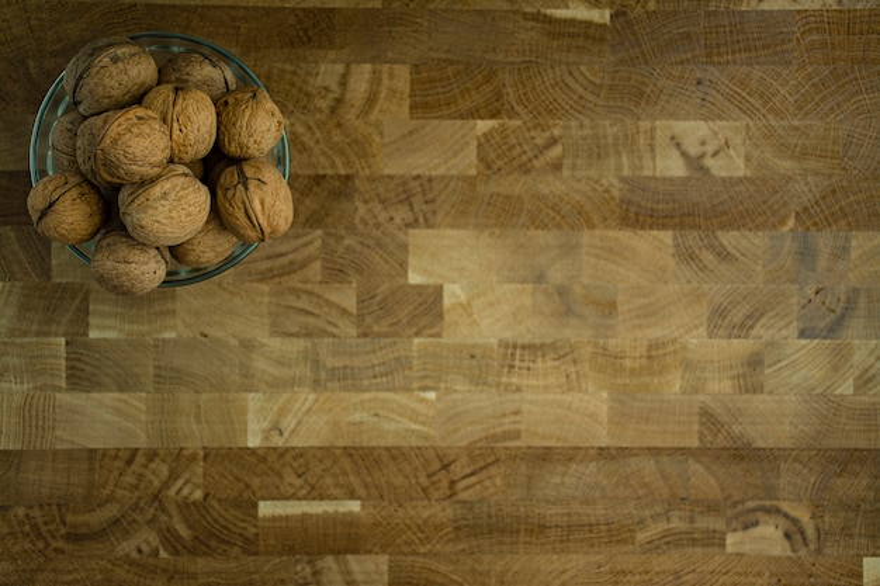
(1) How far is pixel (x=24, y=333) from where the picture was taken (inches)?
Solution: Roughly 20 in.
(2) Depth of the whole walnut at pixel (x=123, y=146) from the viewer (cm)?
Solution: 41 cm from the camera.
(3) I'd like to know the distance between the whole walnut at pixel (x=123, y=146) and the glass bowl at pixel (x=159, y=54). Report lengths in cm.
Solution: It comes to 8 cm.
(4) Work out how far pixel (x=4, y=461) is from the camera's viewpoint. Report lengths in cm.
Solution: Pixel (x=4, y=461) sits about 52 cm away.
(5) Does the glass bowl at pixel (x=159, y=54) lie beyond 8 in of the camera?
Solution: Yes.
